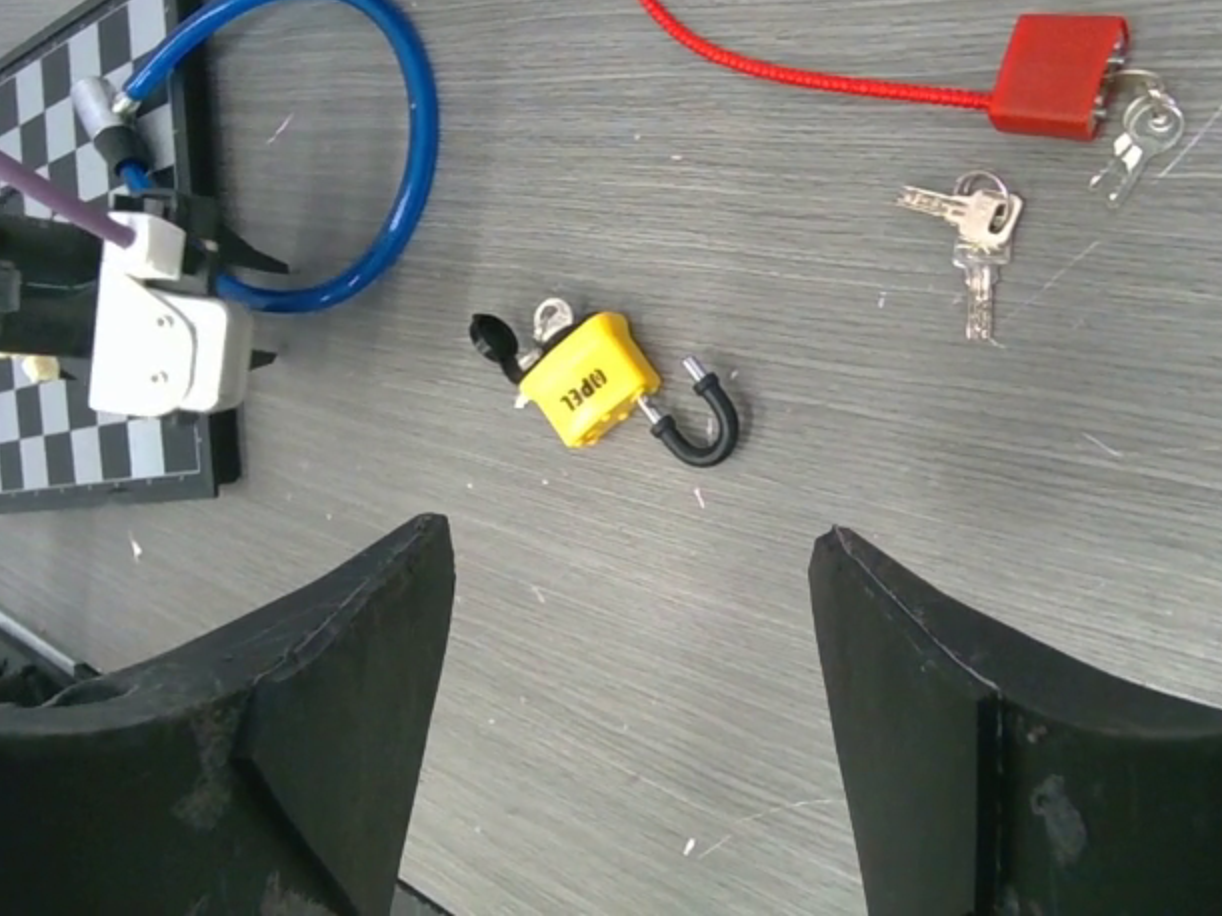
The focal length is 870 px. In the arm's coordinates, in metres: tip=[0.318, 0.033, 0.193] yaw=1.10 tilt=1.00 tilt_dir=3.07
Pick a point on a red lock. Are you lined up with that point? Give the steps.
Red lock: pixel (1065, 55)
Going straight down, the gripper lands at: (906, 491)
Error right in the image ≈ 0.054 m
Error up in the image ≈ 0.132 m
Image right, in the arm's axes = (cos(yaw), sin(yaw)) = (cos(1.10), sin(1.10)) = (0.454, 0.891)
Image up, in the arm's axes = (-sin(yaw), cos(yaw)) = (-0.891, 0.454)
Move = error right * image right + error up * image up = 0.054 * (0.454, 0.891) + 0.132 * (-0.891, 0.454) = (-0.093, 0.108) m
New position = tip + move = (0.318, 0.033) + (-0.093, 0.108) = (0.225, 0.141) m
Length of the move = sqrt((-0.093)^2 + 0.108^2) = 0.143 m
Lined up (within 0.02 m)? 0.143 >= 0.02, so no
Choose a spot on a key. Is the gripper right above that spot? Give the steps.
Key: pixel (1153, 125)
Going straight down, the gripper lands at: (906, 491)
Error right in the image ≈ 0.077 m
Error up in the image ≈ 0.113 m
Image right, in the arm's axes = (cos(yaw), sin(yaw)) = (cos(1.10), sin(1.10)) = (0.454, 0.891)
Image up, in the arm's axes = (-sin(yaw), cos(yaw)) = (-0.891, 0.454)
Move = error right * image right + error up * image up = 0.077 * (0.454, 0.891) + 0.113 * (-0.891, 0.454) = (-0.066, 0.120) m
New position = tip + move = (0.318, 0.033) + (-0.066, 0.120) = (0.252, 0.153) m
Length of the move = sqrt((-0.066)^2 + 0.120^2) = 0.137 m
Lined up (within 0.02 m)? 0.137 >= 0.02, so no
